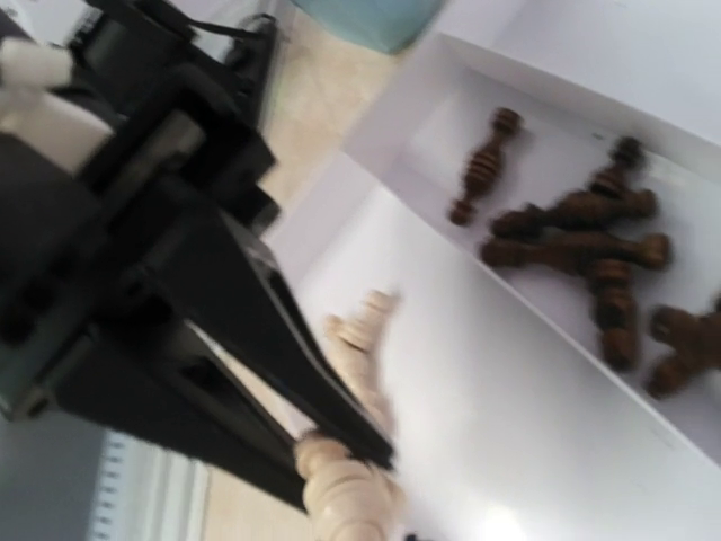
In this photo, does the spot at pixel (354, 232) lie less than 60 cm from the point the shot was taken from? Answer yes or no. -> yes
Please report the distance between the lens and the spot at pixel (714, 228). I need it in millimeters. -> About 184 mm.
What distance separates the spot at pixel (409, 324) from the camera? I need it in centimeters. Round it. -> That's 26 cm.
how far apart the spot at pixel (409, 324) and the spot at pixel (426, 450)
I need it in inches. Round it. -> My estimate is 2 in.
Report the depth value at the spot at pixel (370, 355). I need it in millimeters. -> About 270 mm from the camera.
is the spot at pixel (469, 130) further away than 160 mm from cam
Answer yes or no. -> yes
